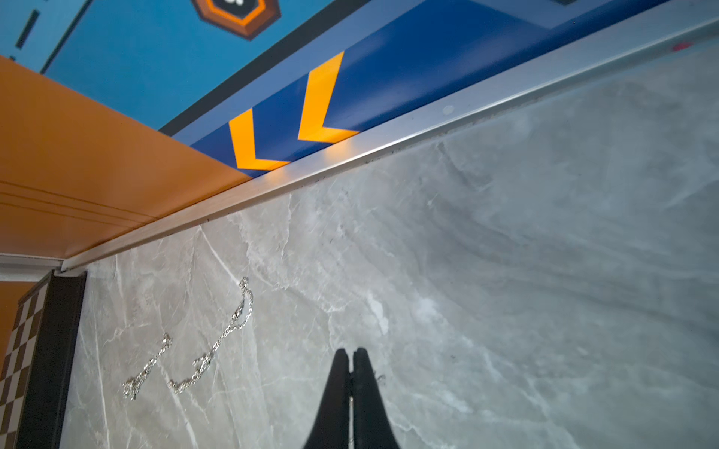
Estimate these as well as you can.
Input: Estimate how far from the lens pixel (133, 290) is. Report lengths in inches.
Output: 12.9 in
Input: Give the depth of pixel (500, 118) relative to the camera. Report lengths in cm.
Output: 15.1 cm
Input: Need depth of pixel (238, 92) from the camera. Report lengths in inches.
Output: 7.1 in
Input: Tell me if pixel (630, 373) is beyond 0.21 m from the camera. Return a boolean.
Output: false
